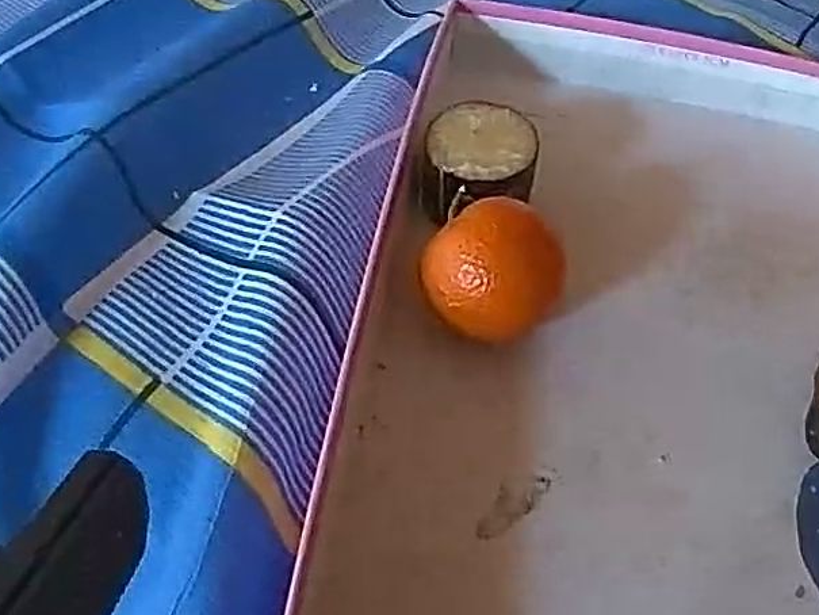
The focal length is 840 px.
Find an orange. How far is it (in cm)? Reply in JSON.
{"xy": [490, 274], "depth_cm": 21.0}
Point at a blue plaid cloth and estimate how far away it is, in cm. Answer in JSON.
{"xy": [46, 48], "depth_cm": 30.1}
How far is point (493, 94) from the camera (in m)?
0.316
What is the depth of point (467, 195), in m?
0.247
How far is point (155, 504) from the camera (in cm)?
18.9
